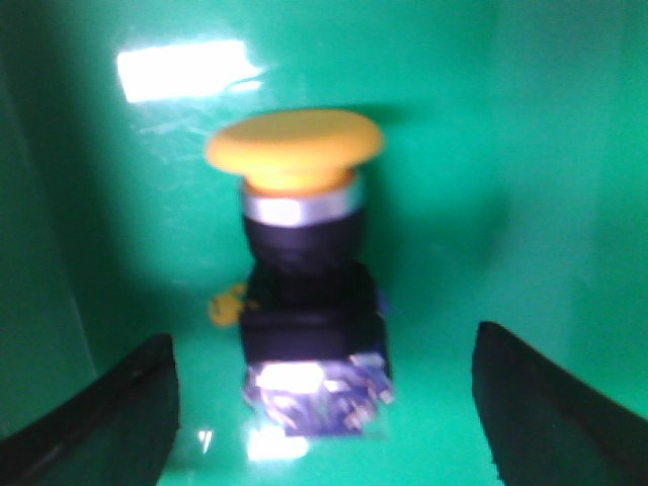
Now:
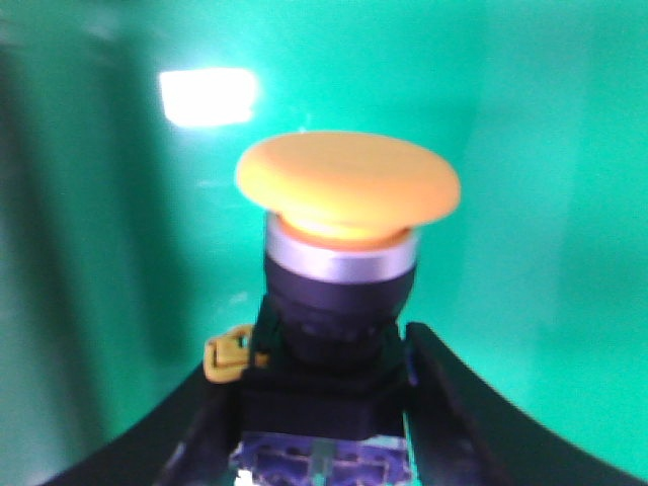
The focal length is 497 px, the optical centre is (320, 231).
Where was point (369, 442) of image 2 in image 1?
moved
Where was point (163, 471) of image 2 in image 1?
on the gripper
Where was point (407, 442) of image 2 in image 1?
on the gripper
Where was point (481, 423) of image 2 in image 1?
on the gripper
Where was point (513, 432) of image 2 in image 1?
on the gripper
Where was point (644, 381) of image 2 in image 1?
out of view
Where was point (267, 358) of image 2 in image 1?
on the gripper
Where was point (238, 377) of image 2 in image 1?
on the gripper
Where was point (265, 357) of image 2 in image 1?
on the gripper
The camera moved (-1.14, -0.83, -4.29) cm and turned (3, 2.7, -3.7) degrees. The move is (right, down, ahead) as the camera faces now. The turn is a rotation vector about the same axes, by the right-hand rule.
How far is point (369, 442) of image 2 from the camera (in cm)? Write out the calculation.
Same point in image 1: it moved, so can't triangulate
Estimated depth ≈ 9.6 cm
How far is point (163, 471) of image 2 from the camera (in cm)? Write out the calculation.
Same point in image 1: it moves with the camera, so can't triangulate
Estimated depth ≈ 6.4 cm
